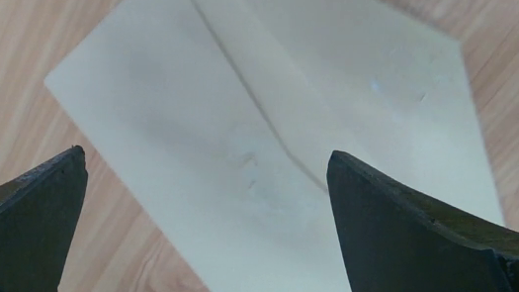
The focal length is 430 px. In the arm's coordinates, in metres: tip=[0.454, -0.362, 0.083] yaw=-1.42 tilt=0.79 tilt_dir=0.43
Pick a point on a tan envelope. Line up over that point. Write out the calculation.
Tan envelope: pixel (278, 106)
Spot straight below the gripper: (241, 128)
Offset right in the picture: about 0.017 m
Offset up in the picture: about 0.012 m
Picture right, in the arm's axes = (cos(yaw), sin(yaw)) = (cos(-1.42), sin(-1.42)) = (0.150, -0.989)
Picture up, in the arm's axes = (-sin(yaw), cos(yaw)) = (0.989, 0.150)
Move = offset right * picture right + offset up * picture up = 0.017 * (0.150, -0.989) + 0.012 * (0.989, 0.150) = (0.014, -0.015) m
Target = tip + move = (0.454, -0.362) + (0.014, -0.015) = (0.468, -0.377) m
Distance to move = sqrt(0.014^2 + (-0.015)^2) = 0.021 m
Lined up already (within 0.02 m)? 0.021 >= 0.02, so no
